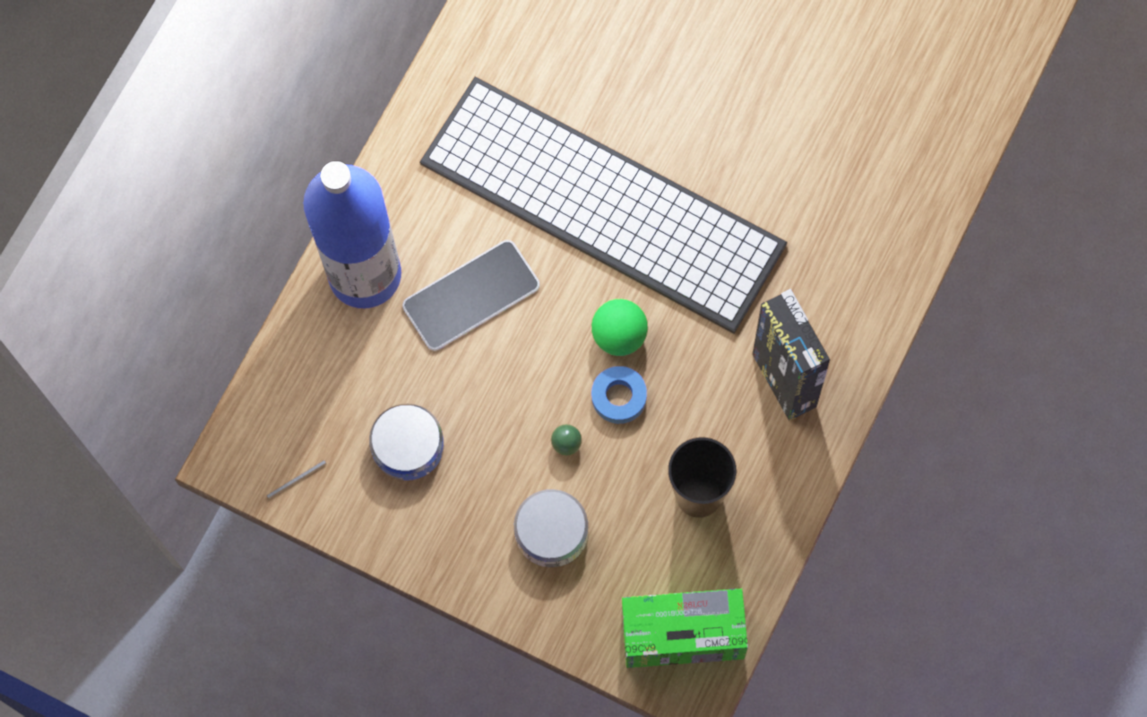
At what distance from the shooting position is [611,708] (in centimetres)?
333.7

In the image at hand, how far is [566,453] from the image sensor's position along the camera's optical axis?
2726 millimetres

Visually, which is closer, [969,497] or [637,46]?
[637,46]

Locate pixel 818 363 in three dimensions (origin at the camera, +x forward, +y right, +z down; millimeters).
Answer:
(2583, 268, 5)

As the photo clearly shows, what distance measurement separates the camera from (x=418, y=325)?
279.1 centimetres

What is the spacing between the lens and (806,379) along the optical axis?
261.5 cm

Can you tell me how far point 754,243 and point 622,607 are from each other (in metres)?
0.474

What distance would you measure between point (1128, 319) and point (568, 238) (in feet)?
3.533

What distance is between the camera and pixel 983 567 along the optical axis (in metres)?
3.389

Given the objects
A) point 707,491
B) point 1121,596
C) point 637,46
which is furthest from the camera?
point 1121,596

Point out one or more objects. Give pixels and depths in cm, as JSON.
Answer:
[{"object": "can", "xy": [551, 528], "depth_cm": 268.6}]

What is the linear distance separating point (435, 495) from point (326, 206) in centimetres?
38.4

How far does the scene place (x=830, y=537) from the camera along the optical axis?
134.11 inches

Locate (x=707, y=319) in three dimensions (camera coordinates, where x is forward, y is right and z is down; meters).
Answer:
(2.791, 0.158, -0.046)

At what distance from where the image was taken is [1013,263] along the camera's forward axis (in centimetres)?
352.9

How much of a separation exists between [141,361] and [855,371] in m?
0.849

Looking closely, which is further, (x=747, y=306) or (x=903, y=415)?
(x=903, y=415)

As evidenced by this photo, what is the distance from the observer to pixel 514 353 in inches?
109.71
